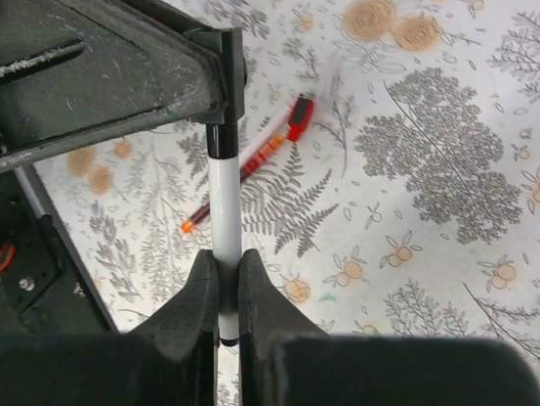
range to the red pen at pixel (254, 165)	13.6 inches.
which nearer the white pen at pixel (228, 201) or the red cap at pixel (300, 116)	The white pen.
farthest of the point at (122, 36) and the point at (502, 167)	The point at (502, 167).
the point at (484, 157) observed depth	11.6 inches.
